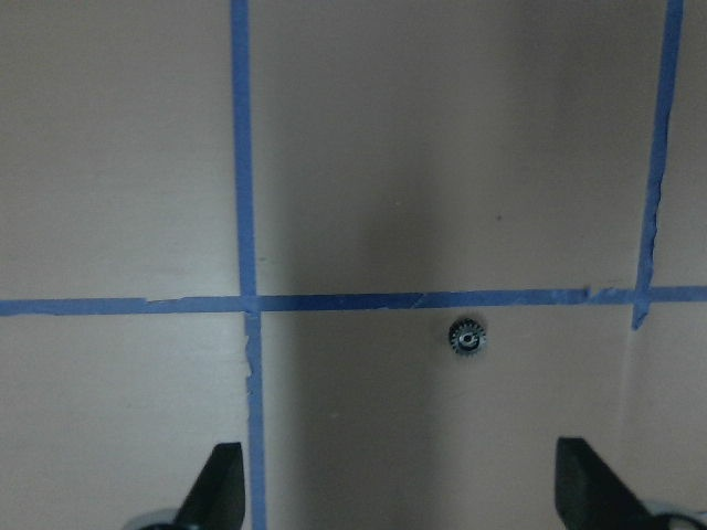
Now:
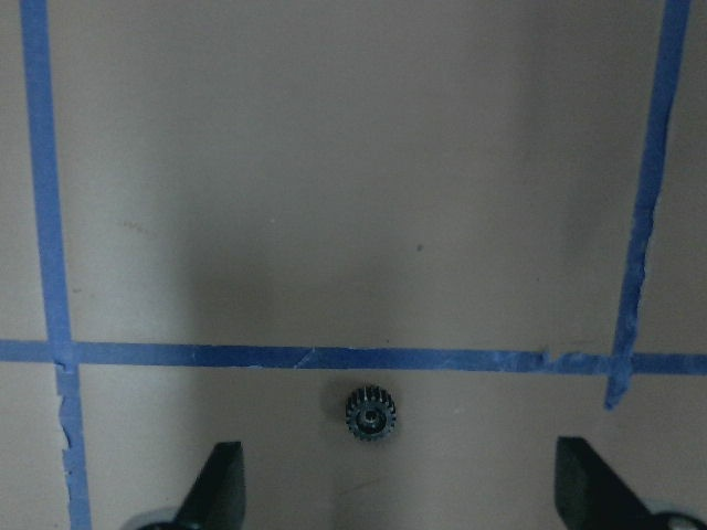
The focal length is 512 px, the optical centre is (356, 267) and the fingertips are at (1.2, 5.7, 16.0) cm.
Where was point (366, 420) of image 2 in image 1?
[464, 341]
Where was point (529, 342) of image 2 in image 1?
[577, 282]
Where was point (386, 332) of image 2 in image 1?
[476, 279]
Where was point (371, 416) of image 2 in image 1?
[468, 339]
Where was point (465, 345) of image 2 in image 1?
[532, 286]
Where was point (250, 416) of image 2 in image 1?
[380, 345]
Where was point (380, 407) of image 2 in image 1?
[474, 332]
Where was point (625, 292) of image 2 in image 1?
[643, 243]
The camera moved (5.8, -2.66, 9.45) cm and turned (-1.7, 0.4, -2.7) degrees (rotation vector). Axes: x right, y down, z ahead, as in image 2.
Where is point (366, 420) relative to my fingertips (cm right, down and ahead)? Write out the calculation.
Same point in image 1: (464, 341)
Lens distortion: small
Corrected for the turn = (464, 341) rotated by (1.7, -0.4, 2.7) degrees = (457, 330)
Parallax in x = 457 − 366 = 91 px
Pixels from centre = 457 − 356 = 101 px
Depth = (focal length × move right − pixels from centre × move ahead) ÷ parallax = (512 × 5.8 − 101 × 9.45) ÷ 91 = (2969.6 − 954.45) ÷ 91 = 2015.15 ÷ 91 = 22.1 cm
Right of the camera = (x − centre x) × depth ÷ focal length = (366 − 356) × 22.1 ÷ 512 = 0.4 cm
Down from the camera = (y − centre y) × depth ÷ focal length = (420 − 267) × 22.1 ÷ 512 = 6.6 cm
From the fingertips = (right, down, depth) − fingertips = (0.4, 6.6, 22.1) − (1.2, 5.7, 16.0) = (-0.8, 0.9, 6.1) cm
Is that point where the fingertips would close? no
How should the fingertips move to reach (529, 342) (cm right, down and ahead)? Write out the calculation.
Same point in image 1: (577, 282)
Lens distortion: small
Corrected for the turn = (577, 282) rotated by (1.7, -0.4, 2.7) degrees = (572, 277)
Parallax in y = 277 − 342 = -65 px
Pixels from centre = 277 − 267 = 10 px
Depth = (focal length × move down − pixels from centre × move ahead) ÷ parallax = (512 × (-2.66) − 10 × 9.45) ÷ (-65) = (-1361.92 − 94.5) ÷ (-65) = -1456.42 ÷ (-65) = 22.4 cm
Right of the camera = (x − centre x) × depth ÷ focal length = (529 − 356) × 22.4 ÷ 512 = 7.6 cm
Down from the camera = (y − centre y) × depth ÷ focal length = (342 − 267) × 22.4 ÷ 512 = 3.3 cm
From the fingertips = (right, down, depth) − fingertips = (7.6, 3.3, 22.4) − (1.2, 5.7, 16.0) = (6.4, -2.4, 6.4) cm
Is that point where the fingertips would close? no
